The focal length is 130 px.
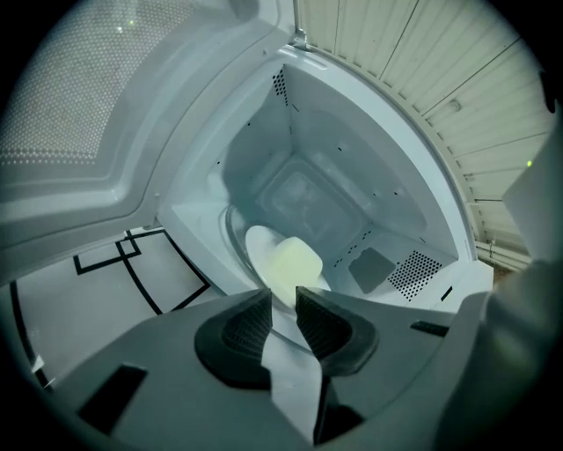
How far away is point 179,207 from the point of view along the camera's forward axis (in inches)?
4.56

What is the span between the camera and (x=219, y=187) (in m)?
0.183

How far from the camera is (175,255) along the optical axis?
0.413 feet

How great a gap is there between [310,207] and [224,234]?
24.6 centimetres

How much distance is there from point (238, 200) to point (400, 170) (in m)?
0.248

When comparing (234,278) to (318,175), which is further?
(318,175)

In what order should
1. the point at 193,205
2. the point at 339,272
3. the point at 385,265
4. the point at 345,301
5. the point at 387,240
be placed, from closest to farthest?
the point at 345,301 < the point at 193,205 < the point at 385,265 < the point at 387,240 < the point at 339,272

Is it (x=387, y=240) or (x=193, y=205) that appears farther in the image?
(x=387, y=240)

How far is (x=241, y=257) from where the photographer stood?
13.3cm

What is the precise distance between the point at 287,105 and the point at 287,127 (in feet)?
0.182

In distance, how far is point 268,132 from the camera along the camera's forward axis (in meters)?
0.175

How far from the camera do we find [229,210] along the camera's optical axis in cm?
19.5

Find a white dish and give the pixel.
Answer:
(262, 250)

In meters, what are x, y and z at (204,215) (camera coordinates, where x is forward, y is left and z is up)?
(0.140, 0.091, 0.010)

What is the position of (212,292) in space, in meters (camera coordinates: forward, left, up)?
(0.128, 0.079, -0.075)

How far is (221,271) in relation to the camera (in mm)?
113

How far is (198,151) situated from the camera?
9.7cm

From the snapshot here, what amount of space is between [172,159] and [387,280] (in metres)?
0.307
